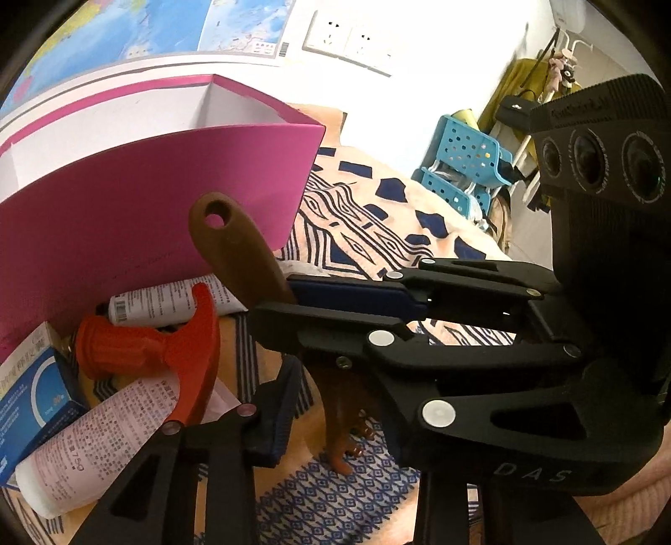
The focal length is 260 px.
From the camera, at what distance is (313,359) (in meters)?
0.073

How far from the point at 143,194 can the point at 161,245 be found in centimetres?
3.7

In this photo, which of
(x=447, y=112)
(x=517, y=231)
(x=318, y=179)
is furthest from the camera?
(x=517, y=231)

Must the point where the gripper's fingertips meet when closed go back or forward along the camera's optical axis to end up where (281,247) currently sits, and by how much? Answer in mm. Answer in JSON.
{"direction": "forward", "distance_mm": 77}

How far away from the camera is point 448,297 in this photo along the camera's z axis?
9.7cm

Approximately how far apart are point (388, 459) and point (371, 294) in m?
0.098

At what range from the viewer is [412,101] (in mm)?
522

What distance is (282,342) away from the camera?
0.087 metres

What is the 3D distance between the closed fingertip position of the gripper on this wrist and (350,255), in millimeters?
117

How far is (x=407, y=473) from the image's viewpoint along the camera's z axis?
0.382ft

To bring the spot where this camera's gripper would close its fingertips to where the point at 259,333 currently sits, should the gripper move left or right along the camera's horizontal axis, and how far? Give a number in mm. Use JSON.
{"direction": "left", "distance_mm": 27}

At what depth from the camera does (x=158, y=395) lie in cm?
9.4

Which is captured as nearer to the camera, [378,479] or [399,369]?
[399,369]

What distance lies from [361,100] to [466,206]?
1.598 ft

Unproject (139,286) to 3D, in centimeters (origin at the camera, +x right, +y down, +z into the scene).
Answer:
(-12.3, -0.5, 12.7)

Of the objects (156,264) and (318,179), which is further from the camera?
(318,179)

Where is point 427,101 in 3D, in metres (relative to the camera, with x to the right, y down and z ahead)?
(0.258, -0.553, 0.551)

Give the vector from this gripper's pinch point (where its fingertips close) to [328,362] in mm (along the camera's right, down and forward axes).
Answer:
(-2, -16, -58)

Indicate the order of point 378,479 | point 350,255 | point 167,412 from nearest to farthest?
point 167,412 → point 378,479 → point 350,255

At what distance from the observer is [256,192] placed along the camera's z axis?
0.471 ft

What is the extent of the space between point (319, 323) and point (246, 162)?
0.101m

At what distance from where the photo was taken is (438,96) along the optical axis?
55.7cm

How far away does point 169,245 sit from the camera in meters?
0.125

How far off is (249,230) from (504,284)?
0.101 m

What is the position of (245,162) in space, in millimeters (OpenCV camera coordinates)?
(-50, -72, 120)

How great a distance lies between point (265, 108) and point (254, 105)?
20 mm
